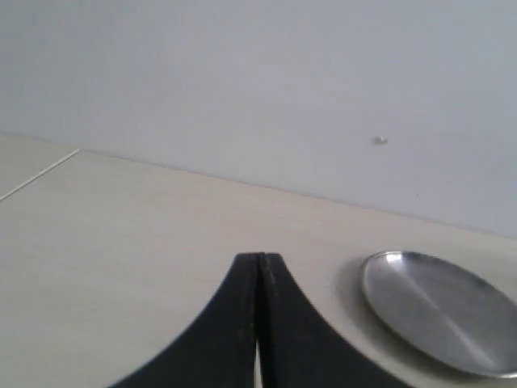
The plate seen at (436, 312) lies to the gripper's right.
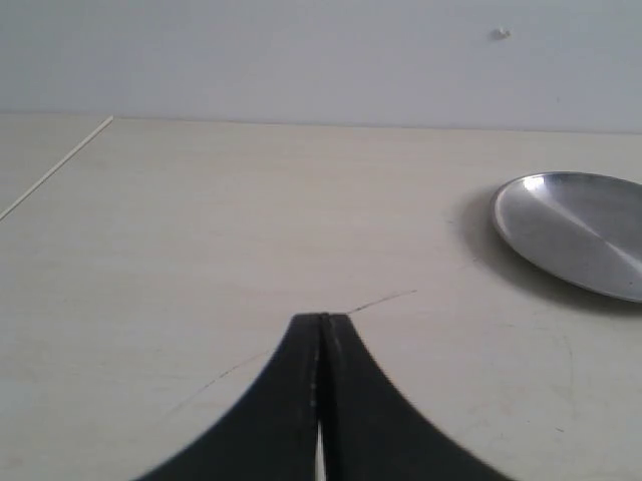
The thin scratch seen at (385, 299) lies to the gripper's right.
